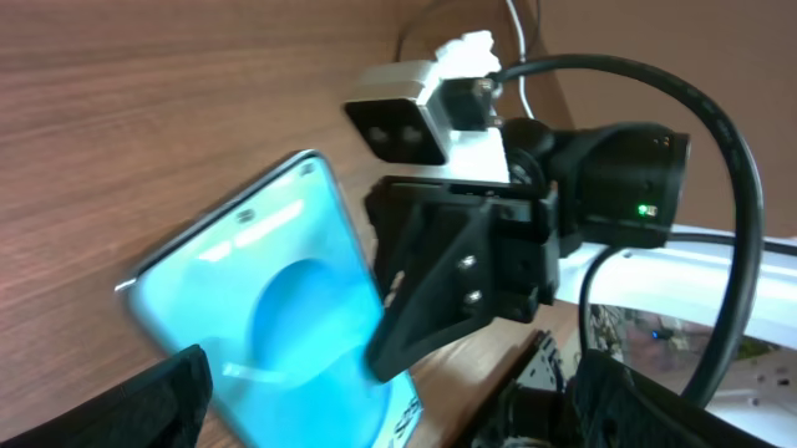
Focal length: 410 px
Along the approach direction, how far must the gripper still advance to reach the phone at (253, 288)? -> Approximately 1.0 in.
Which way should the end effector shift to line up with the phone at (253, 288), left or right? -> Left.
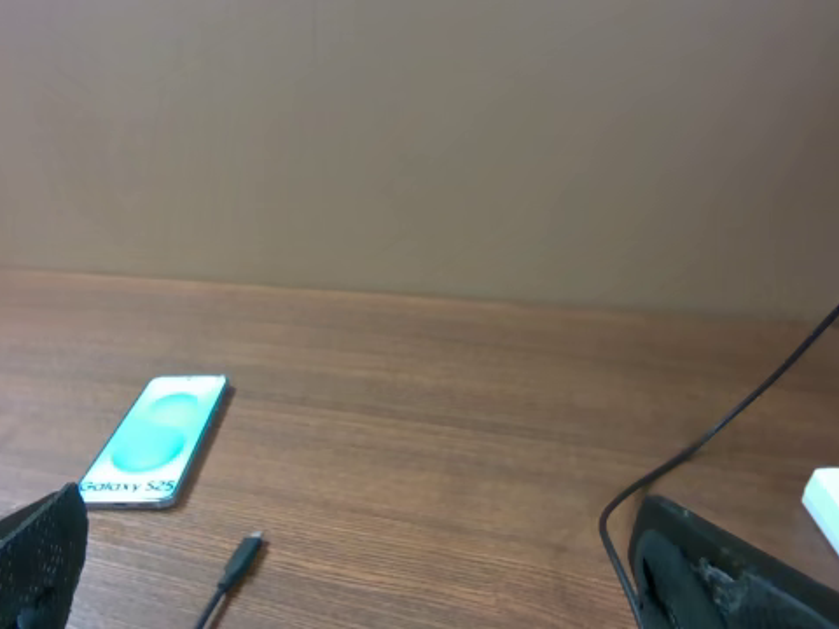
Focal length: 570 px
Along the approach direction, how far must the gripper still advance to reach the phone at (138, 470)? -> Approximately 8.8 in.
Which way should the end effector shift to line up with the phone at (138, 470), left or right? -> Left.
